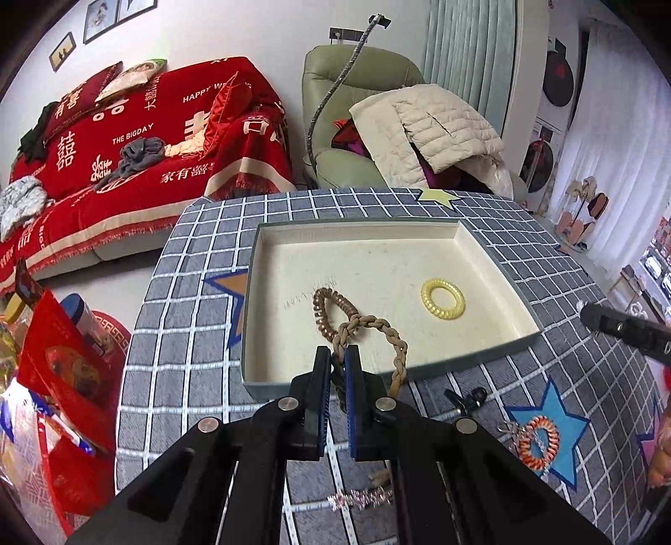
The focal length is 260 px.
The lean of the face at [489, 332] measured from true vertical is 89°.
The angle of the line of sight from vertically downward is 48°.
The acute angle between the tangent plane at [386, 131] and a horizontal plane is 63°.
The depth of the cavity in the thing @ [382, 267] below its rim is 2.8 centimetres.
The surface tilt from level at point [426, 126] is 48°.
